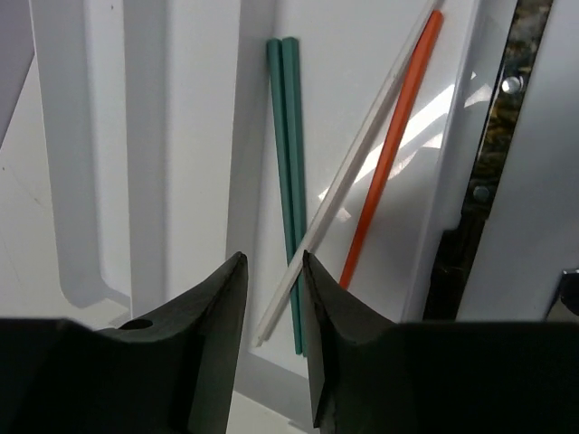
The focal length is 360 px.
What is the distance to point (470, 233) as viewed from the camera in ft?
0.553

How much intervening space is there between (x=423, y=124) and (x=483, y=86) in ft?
0.094

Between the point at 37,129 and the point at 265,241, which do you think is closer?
the point at 265,241

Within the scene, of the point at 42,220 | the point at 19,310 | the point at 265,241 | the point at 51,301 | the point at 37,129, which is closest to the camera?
the point at 265,241

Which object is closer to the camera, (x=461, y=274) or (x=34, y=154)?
(x=461, y=274)

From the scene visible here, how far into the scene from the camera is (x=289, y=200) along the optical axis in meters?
0.208

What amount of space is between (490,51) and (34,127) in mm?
358

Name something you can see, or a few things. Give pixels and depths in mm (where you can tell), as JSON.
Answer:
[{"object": "clear tray", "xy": [181, 136]}, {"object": "dark-handled utensil", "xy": [493, 154], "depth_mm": 156}, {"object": "orange stick", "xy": [393, 145], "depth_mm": 176}, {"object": "white stick", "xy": [362, 149], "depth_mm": 185}]

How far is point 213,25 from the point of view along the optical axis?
0.685 ft

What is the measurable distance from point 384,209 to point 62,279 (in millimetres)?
259

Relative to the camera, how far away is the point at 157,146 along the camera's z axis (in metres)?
0.241

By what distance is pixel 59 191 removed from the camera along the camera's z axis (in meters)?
0.266

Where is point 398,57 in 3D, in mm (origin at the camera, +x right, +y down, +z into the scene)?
(52, -78, 166)

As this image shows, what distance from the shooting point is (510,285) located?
0.167 meters

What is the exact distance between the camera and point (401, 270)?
190 millimetres

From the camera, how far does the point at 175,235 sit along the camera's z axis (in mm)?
262

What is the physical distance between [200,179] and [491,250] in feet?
0.582

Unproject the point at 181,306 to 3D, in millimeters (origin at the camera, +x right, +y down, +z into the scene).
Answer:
(-27, 21, 89)
